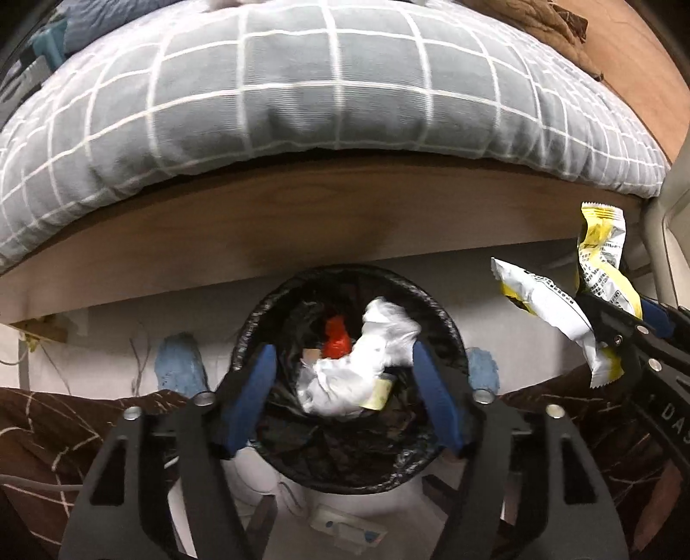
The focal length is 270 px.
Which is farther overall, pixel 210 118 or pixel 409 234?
pixel 409 234

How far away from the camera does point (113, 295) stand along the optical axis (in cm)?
26.7

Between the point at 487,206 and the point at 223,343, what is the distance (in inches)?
21.20

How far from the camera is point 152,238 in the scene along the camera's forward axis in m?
0.19

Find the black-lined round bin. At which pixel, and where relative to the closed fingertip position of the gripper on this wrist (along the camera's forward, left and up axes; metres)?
[448, 327], offset (0.176, -0.131, -0.019)

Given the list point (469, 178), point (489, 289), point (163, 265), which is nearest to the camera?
point (469, 178)

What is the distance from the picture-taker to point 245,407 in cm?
8.0

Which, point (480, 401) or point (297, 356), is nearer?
point (480, 401)

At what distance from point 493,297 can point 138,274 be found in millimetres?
723

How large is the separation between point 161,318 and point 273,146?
58.0cm

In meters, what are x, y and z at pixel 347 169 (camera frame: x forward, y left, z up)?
(0.172, -0.004, 0.078)

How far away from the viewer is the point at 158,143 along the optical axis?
0.314 ft

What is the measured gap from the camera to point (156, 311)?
525mm

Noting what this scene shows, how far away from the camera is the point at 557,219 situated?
29.9 centimetres

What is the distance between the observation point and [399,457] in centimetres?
25.9

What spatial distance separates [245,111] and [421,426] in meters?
0.35

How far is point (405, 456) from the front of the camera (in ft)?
0.84

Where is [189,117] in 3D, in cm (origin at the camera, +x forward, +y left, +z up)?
(9.4, 7.4, 8.0)
